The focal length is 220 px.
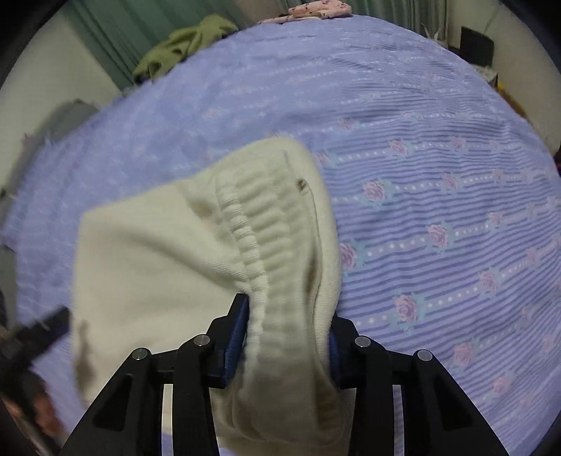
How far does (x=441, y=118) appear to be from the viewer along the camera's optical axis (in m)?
0.186

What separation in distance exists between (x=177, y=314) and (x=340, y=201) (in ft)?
0.493

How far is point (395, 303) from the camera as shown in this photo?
0.441ft

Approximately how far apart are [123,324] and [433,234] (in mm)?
255

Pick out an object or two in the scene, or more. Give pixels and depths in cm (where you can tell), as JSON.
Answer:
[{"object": "pink flowered cloth", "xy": [319, 8]}, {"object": "bedspread", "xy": [438, 140], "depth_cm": 17.6}, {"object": "pants", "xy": [151, 266], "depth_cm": 12.7}, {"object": "green garment", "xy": [182, 46]}]

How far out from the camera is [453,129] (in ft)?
0.578

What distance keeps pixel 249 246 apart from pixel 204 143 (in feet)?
0.690

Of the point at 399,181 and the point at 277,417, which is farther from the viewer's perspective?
the point at 399,181

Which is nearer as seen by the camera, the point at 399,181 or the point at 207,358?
the point at 207,358

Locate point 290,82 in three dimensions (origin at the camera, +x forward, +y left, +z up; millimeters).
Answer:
(267, -11, 244)

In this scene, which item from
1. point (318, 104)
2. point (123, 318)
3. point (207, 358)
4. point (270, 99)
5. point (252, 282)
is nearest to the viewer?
point (207, 358)

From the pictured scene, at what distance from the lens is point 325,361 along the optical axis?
0.084m

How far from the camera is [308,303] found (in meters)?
0.097

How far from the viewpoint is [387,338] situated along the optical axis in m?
0.126

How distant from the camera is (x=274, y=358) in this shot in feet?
0.287

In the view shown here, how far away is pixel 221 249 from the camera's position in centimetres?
11.3

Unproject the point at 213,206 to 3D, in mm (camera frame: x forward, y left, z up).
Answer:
(116, 40, 19)

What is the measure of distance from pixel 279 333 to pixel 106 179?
45.6cm
